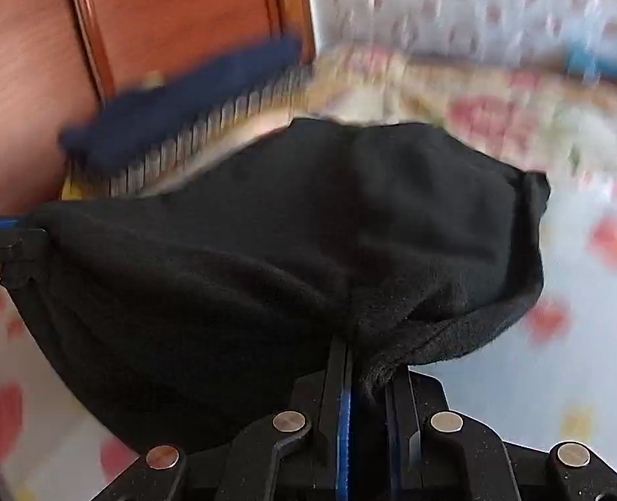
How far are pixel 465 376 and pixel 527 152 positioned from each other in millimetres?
807

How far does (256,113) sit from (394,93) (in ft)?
2.605

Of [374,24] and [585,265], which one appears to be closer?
[585,265]

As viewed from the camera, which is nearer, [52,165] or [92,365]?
[92,365]

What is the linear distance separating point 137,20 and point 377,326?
1.140m

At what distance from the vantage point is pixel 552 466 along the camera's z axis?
0.200 feet

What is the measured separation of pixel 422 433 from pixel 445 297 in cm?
5.6

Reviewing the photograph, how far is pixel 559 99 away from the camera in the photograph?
1.036 metres

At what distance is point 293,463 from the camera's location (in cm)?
7.3

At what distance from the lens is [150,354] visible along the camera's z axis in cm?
16.3

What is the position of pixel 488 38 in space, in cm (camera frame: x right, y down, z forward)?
(81.1, -100.1, 161.8)

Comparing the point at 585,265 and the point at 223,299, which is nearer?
the point at 223,299

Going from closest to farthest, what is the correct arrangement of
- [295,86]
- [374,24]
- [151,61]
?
[295,86] < [151,61] < [374,24]

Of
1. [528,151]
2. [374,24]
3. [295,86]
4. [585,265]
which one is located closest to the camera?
[585,265]

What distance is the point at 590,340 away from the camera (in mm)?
187

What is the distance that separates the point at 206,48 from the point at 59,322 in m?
1.194

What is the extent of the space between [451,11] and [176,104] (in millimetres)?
1729

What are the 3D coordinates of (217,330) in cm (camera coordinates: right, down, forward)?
(-3.5, 3.0, 15.5)

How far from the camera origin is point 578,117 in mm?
936

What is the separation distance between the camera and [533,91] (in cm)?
109.0

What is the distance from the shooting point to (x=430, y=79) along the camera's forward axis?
122.9 centimetres

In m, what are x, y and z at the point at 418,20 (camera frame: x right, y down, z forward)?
(0.496, -1.110, 1.724)

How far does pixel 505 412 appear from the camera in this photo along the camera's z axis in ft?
0.566
